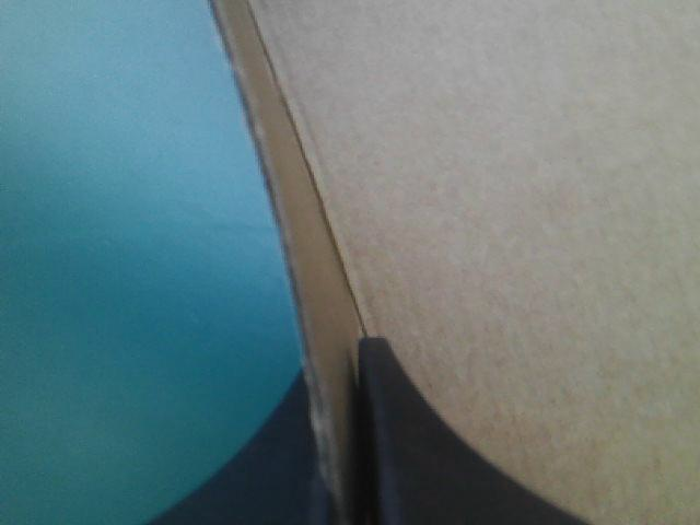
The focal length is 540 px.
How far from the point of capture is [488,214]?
19.4 cm

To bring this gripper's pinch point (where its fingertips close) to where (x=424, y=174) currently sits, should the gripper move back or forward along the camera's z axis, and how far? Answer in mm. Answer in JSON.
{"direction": "forward", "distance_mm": 80}

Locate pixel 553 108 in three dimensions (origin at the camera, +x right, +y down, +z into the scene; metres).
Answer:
(0.076, -0.046, 0.197)

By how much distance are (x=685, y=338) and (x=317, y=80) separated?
15.8 cm

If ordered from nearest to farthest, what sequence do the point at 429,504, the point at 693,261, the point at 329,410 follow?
the point at 429,504
the point at 329,410
the point at 693,261

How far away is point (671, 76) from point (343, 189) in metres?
0.123

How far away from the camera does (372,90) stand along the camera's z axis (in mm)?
208

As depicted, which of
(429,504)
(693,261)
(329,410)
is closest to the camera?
(429,504)

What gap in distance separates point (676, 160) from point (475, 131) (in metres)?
0.069

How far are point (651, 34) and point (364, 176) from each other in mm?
115

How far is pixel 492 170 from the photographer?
19.7 cm

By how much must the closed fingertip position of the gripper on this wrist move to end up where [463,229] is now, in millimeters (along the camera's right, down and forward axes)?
(41, -34, 75)

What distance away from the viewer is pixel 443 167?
20.0 centimetres

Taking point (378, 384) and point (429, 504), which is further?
point (378, 384)

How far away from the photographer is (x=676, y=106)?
19.2 cm

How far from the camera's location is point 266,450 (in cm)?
7.6

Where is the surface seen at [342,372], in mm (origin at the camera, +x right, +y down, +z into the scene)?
(0, 26, 102)

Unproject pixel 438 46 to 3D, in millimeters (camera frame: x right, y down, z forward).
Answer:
(35, -72, 207)

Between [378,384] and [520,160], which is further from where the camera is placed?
[520,160]

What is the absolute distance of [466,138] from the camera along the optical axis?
0.200m

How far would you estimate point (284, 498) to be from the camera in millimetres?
63

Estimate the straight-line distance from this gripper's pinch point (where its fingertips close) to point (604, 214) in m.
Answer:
0.118

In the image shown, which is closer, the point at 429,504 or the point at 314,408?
the point at 429,504

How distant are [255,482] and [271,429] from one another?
0.014m

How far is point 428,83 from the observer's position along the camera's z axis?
205mm
